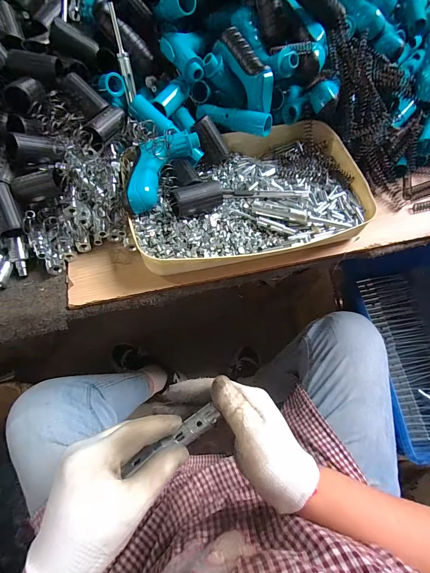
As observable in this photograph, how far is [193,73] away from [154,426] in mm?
458

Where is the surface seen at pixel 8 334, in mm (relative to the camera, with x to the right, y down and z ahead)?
(-268, 62, 383)

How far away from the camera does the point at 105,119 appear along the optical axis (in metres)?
0.405

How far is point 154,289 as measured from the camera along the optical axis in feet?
1.272

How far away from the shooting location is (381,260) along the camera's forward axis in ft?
2.330

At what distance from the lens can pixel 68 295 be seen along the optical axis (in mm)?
380

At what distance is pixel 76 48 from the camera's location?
41.6 cm

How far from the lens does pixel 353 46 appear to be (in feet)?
1.412

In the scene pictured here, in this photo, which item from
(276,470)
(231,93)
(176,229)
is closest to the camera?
(276,470)

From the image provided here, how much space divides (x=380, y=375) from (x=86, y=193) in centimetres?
51.8

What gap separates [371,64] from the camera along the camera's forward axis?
1.409 ft

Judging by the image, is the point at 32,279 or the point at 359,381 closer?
the point at 32,279

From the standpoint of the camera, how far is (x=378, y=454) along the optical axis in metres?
0.423

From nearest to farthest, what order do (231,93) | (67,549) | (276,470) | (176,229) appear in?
1. (67,549)
2. (276,470)
3. (176,229)
4. (231,93)

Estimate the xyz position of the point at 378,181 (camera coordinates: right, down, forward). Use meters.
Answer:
(0.260, -0.168, 0.469)

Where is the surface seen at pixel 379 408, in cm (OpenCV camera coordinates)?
(24.9, 18.4, 44.8)

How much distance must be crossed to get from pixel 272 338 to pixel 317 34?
747 millimetres

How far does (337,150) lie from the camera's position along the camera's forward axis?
0.461m

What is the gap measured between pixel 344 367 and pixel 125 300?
36.1cm

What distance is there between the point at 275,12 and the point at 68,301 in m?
0.495

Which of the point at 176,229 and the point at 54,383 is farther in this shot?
the point at 54,383

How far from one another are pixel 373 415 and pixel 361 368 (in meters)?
0.068
